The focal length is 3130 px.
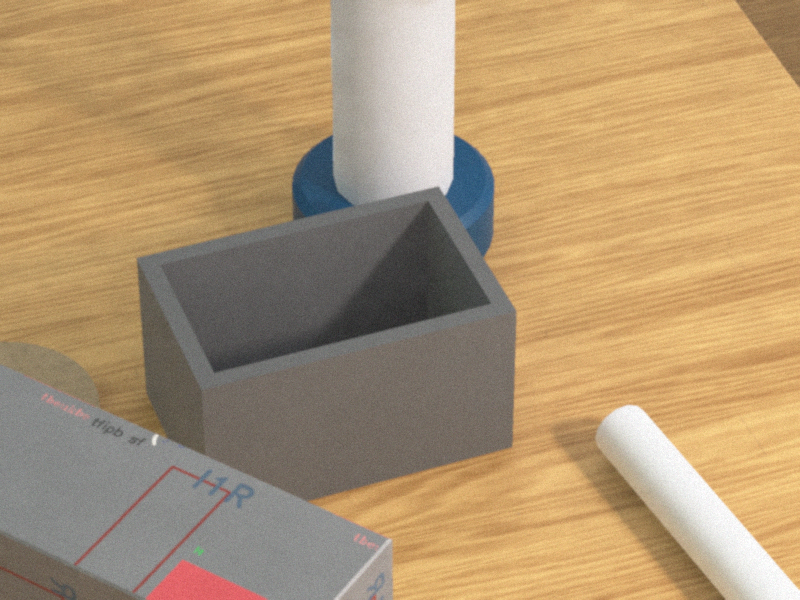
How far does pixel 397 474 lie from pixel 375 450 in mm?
20

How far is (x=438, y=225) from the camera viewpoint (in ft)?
4.456

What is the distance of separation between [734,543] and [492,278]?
15.3cm

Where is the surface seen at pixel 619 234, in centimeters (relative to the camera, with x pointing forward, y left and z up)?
(147.0, -10.3, 3.1)

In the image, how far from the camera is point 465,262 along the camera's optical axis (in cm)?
133.3

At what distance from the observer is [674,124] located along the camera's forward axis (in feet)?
5.033

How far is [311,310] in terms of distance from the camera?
138.0 cm

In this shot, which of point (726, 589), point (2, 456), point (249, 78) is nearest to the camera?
point (2, 456)

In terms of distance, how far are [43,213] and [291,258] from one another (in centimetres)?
17.7

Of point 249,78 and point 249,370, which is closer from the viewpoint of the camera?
point 249,370

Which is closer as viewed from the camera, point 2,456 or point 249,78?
point 2,456

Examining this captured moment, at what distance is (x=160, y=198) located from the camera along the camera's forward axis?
4.890 feet

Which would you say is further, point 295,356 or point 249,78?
point 249,78

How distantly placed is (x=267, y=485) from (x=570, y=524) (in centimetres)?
41.4

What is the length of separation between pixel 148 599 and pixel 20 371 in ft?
1.680

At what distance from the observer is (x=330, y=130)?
5.022 feet

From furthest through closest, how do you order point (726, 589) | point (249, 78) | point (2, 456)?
1. point (249, 78)
2. point (726, 589)
3. point (2, 456)

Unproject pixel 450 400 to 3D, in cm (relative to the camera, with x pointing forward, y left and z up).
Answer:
(132.7, -2.1, -4.3)

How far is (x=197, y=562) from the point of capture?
902mm

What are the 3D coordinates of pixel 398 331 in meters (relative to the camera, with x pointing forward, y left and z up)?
(1.298, 0.001, -0.013)

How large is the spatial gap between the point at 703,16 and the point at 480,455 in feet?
1.142

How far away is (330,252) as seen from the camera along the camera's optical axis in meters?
1.362

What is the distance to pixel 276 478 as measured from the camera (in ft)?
4.325
